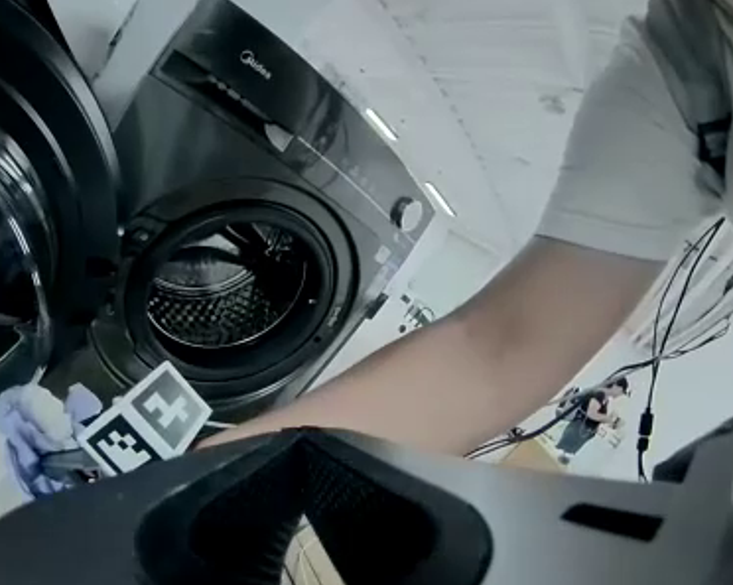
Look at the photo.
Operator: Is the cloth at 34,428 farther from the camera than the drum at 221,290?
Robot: nope
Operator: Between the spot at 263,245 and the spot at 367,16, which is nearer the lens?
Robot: In the comparison between the spot at 367,16 and the spot at 263,245, the closer to the camera is the spot at 263,245.
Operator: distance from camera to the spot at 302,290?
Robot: In this image, the depth of the spot at 302,290 is roughly 62.9 cm.
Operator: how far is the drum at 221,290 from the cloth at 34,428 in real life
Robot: Going straight from the cloth at 34,428 to the drum at 221,290 covers 75.4 cm.
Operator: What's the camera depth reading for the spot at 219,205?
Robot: Along the camera's viewing axis, the spot at 219,205 is 36.2 cm out.
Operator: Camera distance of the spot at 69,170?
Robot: The scene depth at the spot at 69,170 is 16.2 cm.
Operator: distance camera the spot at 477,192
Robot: Looking through the camera, the spot at 477,192 is about 443.2 cm away.
